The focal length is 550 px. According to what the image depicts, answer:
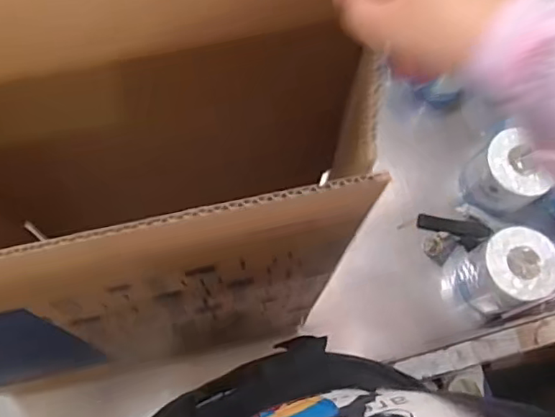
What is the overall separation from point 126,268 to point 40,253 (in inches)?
2.21

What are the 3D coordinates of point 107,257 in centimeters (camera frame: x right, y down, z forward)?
(-11.3, 3.2, 35.9)

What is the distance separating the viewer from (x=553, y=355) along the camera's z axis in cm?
137.5

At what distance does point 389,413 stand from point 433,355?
0.400 metres

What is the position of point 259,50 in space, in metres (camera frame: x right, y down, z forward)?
(-0.022, -0.174, 0.607)

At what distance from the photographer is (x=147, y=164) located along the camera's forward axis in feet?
2.185

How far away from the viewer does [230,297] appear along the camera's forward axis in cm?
47.7

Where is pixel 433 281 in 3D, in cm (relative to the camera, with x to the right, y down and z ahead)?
(23.2, 10.8, 85.3)

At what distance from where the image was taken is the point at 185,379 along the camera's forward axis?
886 mm

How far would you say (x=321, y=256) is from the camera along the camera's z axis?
0.423 metres

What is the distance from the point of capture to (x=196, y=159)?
66.3 cm

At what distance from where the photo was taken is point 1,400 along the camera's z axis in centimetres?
77.6

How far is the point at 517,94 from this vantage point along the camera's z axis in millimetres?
283

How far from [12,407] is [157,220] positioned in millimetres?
576

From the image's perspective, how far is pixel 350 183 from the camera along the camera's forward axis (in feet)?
1.084
